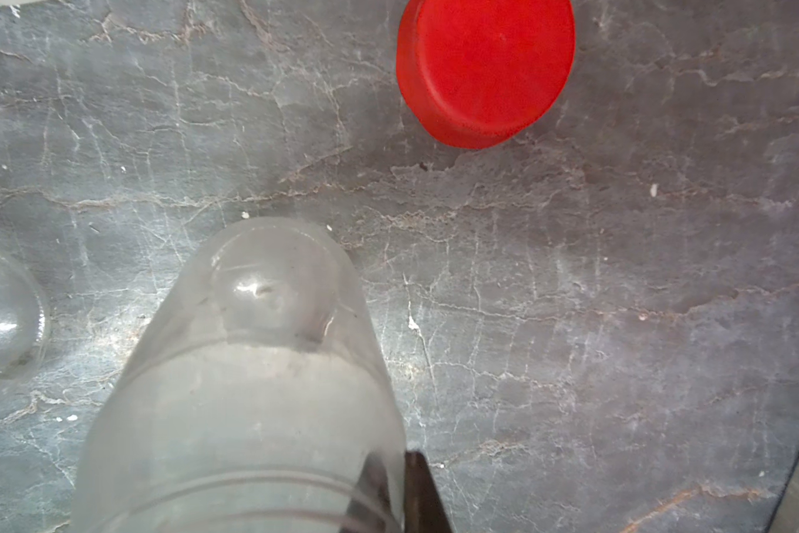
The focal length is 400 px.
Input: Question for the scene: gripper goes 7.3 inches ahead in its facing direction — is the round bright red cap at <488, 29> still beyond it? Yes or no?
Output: no
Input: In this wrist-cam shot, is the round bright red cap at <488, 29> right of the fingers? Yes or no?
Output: yes
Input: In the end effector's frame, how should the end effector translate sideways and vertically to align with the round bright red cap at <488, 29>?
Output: right: 1.4 inches / up: 3.6 inches
